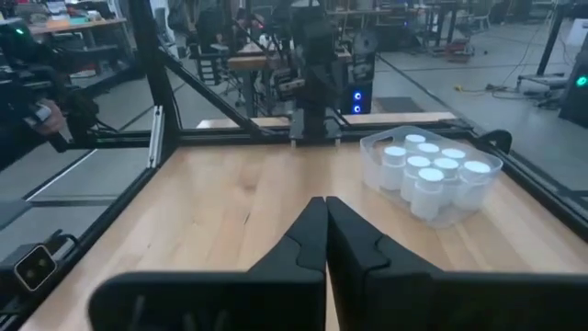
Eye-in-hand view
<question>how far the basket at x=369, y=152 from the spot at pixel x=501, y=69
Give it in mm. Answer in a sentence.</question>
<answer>The vector from the basket at x=369, y=152 to the spot at pixel x=501, y=69 has a length of 5046 mm.</answer>
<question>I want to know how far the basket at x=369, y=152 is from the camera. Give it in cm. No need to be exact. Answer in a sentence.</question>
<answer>From the lens, the basket at x=369, y=152 is about 54 cm away.</answer>
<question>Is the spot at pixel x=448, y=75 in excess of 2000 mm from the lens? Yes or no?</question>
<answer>Yes</answer>
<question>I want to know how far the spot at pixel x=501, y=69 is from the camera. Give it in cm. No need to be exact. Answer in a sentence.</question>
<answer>Measured from the camera, the spot at pixel x=501, y=69 is 440 cm away.</answer>
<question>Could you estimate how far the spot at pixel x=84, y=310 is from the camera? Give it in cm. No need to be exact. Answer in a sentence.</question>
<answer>The range from the camera to the spot at pixel x=84, y=310 is 35 cm.</answer>
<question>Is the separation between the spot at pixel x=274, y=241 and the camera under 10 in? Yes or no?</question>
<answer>No</answer>
